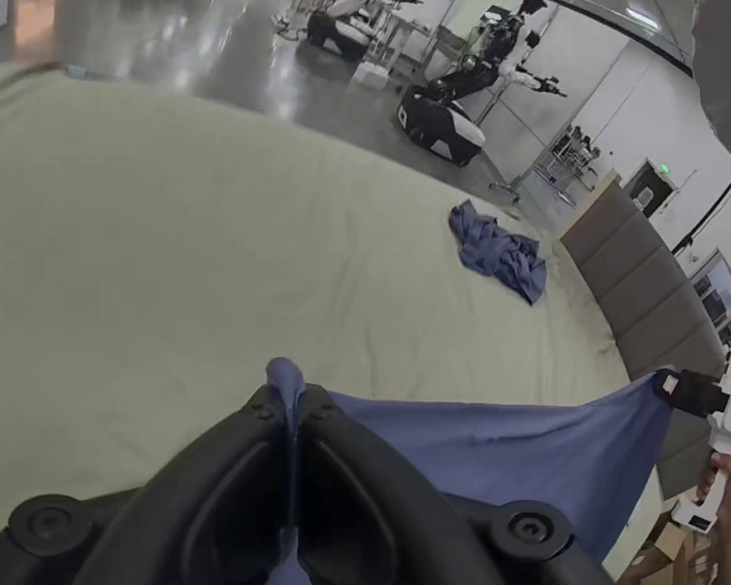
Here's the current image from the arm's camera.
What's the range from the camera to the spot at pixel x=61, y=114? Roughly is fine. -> 37 cm.
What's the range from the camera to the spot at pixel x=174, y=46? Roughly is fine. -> 169 cm.
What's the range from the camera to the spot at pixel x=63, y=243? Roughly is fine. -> 29 cm.
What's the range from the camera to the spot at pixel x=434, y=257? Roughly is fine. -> 69 cm.
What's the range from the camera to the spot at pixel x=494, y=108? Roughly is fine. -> 305 cm.
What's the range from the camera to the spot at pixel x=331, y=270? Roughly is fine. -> 51 cm.
